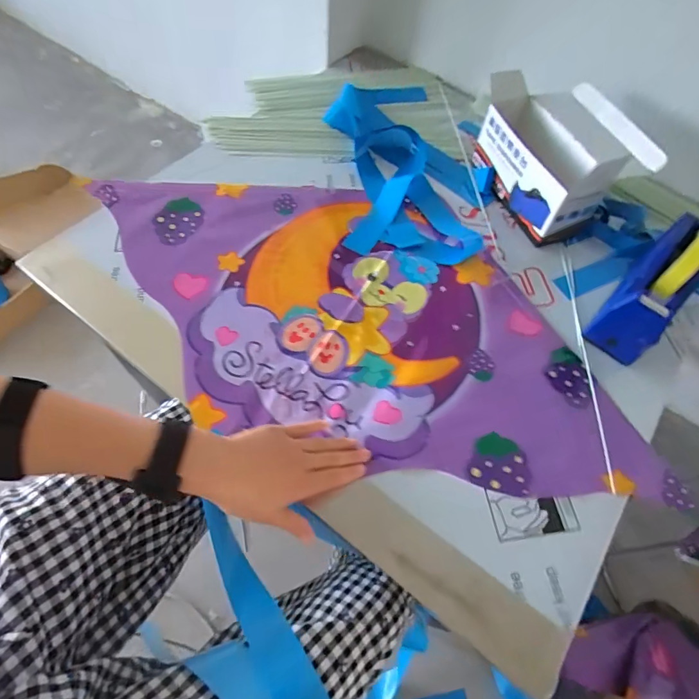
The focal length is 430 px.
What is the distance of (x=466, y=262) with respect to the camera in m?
0.62

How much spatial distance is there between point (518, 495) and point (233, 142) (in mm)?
711

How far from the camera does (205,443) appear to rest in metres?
0.36

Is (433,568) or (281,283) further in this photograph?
(281,283)

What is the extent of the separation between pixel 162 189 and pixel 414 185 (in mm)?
386

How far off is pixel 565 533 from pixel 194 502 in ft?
1.34

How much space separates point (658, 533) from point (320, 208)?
0.96m

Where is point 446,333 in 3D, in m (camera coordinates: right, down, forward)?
(0.127, -0.020, 0.558)

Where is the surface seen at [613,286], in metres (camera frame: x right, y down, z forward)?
(0.381, -0.090, 0.619)

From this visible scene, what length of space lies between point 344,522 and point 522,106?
0.68 metres

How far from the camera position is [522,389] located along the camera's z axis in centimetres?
53.4

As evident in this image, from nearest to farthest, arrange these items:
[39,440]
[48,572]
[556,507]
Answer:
1. [39,440]
2. [48,572]
3. [556,507]

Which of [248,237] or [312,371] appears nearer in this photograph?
[312,371]

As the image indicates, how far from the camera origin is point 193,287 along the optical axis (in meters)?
0.59

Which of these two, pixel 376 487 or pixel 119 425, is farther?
pixel 376 487

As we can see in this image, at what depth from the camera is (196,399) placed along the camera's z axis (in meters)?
0.51

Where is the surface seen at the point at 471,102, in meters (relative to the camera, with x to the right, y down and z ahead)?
(0.236, -0.479, 0.831)

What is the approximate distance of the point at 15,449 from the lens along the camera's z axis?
306 mm

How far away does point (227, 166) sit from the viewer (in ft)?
2.40

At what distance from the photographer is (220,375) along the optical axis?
1.720 ft

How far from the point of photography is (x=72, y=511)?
404mm

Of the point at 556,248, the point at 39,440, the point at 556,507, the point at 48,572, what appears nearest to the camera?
the point at 39,440

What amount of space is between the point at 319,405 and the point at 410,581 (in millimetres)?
208
